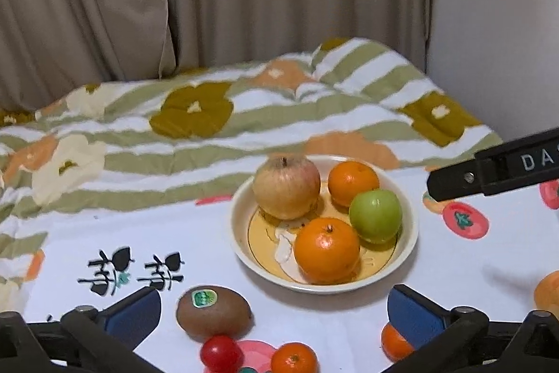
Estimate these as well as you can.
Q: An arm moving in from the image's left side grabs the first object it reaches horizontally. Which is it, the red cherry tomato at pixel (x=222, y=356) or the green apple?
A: The red cherry tomato.
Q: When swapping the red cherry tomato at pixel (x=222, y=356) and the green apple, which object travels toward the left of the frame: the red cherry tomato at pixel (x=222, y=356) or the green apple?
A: The green apple.
